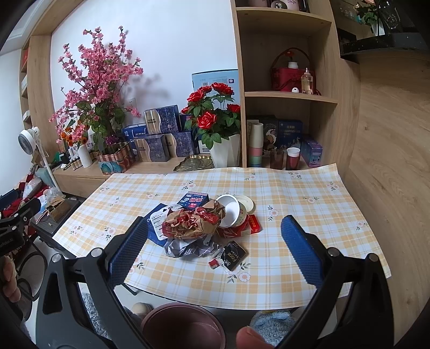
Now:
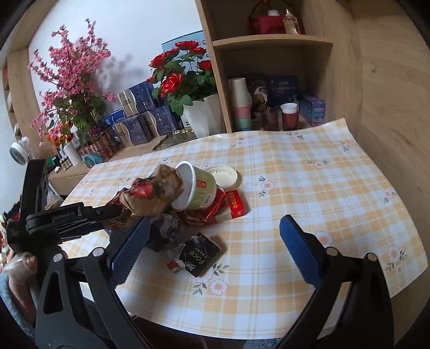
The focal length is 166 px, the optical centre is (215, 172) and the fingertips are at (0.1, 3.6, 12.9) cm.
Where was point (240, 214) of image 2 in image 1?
[256, 231]
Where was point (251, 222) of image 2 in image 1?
[264, 237]
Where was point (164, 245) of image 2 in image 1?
[204, 250]
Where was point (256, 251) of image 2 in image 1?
[267, 255]
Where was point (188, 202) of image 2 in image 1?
[233, 223]
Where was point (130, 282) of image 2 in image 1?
[175, 277]
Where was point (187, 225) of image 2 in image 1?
[223, 237]
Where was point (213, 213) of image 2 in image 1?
[241, 229]
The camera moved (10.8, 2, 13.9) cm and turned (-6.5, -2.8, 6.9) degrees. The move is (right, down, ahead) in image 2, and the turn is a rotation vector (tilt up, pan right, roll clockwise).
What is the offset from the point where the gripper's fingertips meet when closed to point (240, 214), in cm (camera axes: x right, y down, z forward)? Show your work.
Match in image 1: (256, 231)
Lens distortion: too large to triangulate
Estimated depth ≈ 31.0 cm
Right of the camera ≈ 4.9 cm
Down from the camera ≈ 8.2 cm
From the fingertips = (right, down, depth) - fingertips = (4.9, 8.2, 31.0) - (0.1, 3.6, 12.9) = (4.8, 4.6, 18.1) cm
Between the fingers? no
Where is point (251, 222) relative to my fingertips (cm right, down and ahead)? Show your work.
Match in image 1: (264, 237)
Lens distortion: too large to triangulate
Estimated depth ≈ 29.8 cm
Right of the camera ≈ 6.9 cm
Down from the camera ≈ 9.5 cm
From the fingertips = (right, down, depth) - fingertips = (6.9, 9.5, 29.8) - (0.1, 3.6, 12.9) = (6.8, 5.9, 16.9) cm
Between the fingers? no
